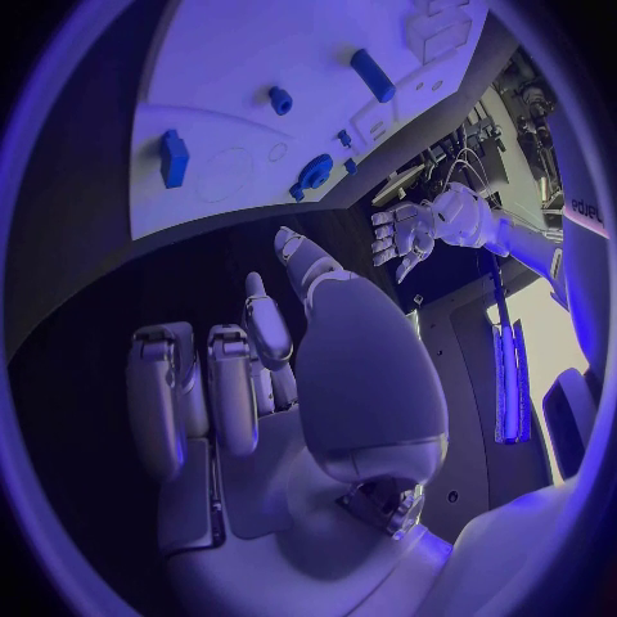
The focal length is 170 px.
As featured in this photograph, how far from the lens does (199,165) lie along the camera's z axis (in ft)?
0.361

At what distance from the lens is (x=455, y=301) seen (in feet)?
6.538

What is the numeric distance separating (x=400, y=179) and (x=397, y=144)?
132.3 centimetres

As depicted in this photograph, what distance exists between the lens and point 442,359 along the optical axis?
151.6cm

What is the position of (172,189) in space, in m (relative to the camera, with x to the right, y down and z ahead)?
(-0.111, -0.081, 0.110)

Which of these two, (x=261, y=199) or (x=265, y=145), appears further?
(x=261, y=199)

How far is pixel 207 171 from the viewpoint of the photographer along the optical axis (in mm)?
122

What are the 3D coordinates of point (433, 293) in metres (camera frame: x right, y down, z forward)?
(2.146, -0.191, 2.374)

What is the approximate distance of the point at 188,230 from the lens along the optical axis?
175mm

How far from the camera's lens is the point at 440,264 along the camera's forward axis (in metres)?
2.203

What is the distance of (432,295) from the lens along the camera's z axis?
7.832 feet

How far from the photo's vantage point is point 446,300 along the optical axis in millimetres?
2173

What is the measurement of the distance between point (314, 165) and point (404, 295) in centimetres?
291.0

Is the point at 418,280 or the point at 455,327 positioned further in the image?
the point at 418,280

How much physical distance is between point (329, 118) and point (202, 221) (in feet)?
0.585

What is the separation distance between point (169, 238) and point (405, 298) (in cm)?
307.6

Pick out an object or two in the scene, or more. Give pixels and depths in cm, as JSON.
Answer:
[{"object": "gear", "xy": [312, 172], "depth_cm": 22.7}]

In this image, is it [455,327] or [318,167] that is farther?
[455,327]
